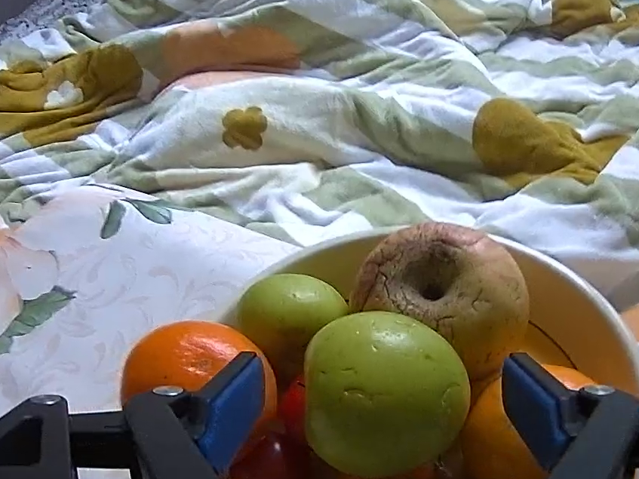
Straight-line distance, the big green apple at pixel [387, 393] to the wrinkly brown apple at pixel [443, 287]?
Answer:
6.4 centimeters
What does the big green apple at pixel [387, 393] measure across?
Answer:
5.0 centimeters
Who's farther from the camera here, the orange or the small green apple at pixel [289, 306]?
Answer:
the small green apple
